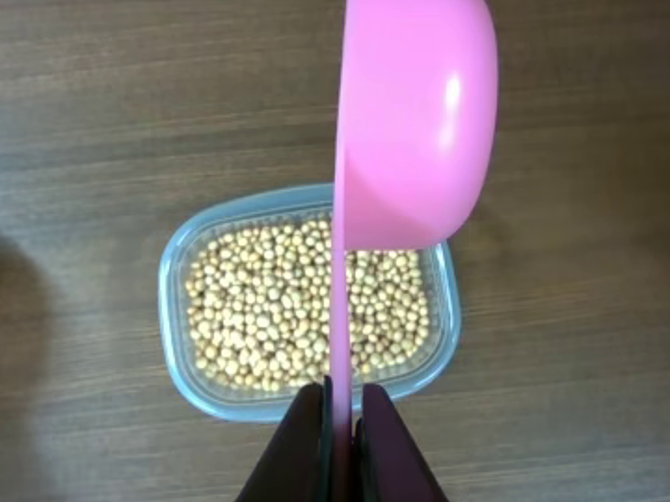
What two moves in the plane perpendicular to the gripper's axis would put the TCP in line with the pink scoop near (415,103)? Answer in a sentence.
Shift 1.3cm to the right and 3.9cm up.
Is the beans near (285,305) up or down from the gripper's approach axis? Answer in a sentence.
You'd move down.
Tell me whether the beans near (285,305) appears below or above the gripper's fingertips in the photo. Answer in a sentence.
The beans near (285,305) appears above the gripper's fingertips in the photo.
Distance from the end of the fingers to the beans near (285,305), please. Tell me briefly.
Roughly 25.2cm.
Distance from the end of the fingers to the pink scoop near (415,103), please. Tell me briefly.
Roughly 5.6cm.
